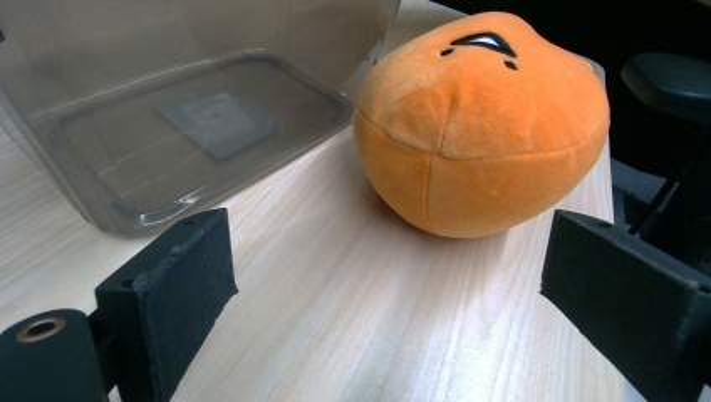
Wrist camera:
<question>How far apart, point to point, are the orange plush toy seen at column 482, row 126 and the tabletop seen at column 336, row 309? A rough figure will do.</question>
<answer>105mm</answer>
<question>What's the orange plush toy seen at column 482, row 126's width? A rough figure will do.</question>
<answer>120mm</answer>
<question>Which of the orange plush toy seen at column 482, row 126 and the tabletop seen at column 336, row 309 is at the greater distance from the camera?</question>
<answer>the tabletop</answer>
